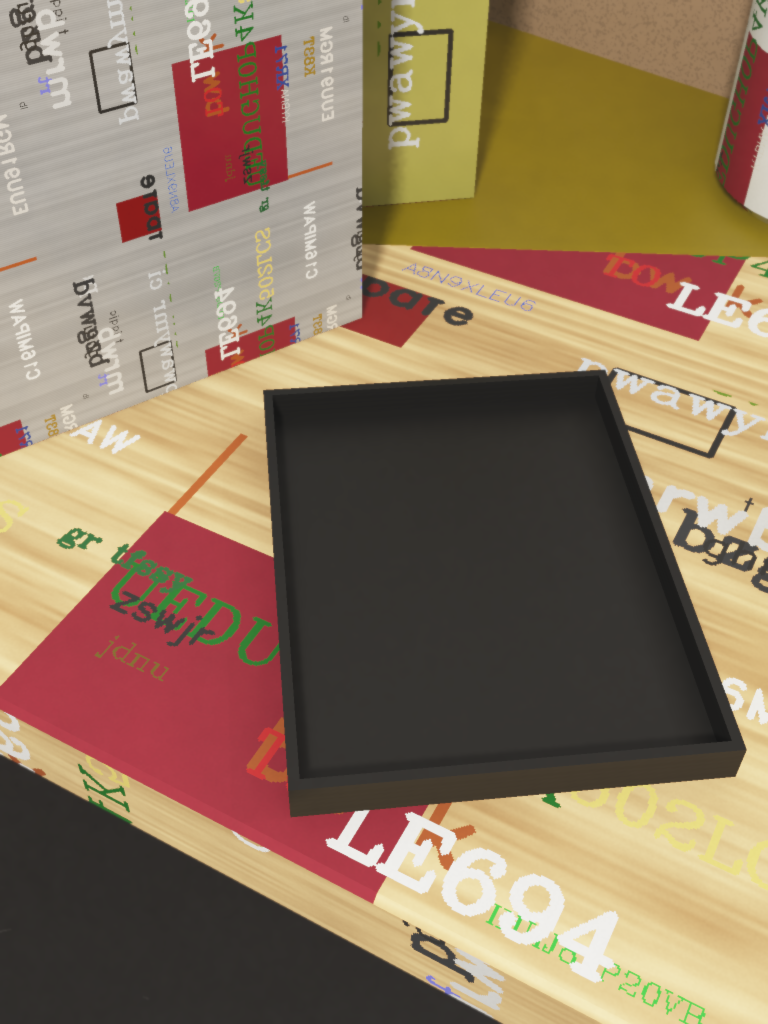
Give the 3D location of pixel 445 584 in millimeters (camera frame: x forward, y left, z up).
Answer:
(328, -17, -20)

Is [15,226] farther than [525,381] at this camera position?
No

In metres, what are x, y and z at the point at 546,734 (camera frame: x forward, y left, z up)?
(0.295, -0.040, -0.055)

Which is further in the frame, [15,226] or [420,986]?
[420,986]

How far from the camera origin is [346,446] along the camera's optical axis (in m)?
0.37

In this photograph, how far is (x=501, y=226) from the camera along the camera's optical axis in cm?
45.6

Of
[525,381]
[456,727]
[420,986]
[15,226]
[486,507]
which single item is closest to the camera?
[456,727]

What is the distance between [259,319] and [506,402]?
8.4cm

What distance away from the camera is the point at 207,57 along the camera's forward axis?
32.0 centimetres

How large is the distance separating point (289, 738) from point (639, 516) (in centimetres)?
12.5

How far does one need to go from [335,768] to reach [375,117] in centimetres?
25.3

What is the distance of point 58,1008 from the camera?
966 millimetres

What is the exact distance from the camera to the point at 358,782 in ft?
0.90

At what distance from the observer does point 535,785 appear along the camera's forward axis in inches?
11.16

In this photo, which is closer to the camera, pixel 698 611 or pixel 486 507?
pixel 698 611

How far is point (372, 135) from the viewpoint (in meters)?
0.44

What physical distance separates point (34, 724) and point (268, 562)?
0.08 metres

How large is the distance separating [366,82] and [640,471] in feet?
0.59

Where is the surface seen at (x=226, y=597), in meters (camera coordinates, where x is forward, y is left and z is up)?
(0.328, 0.043, -0.023)

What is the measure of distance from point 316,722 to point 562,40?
39.3cm

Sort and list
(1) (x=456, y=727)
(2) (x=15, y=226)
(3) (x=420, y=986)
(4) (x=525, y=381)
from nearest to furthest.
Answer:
(1) (x=456, y=727) < (2) (x=15, y=226) < (4) (x=525, y=381) < (3) (x=420, y=986)

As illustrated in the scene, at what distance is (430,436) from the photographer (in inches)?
14.54

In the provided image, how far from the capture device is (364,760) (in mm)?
289
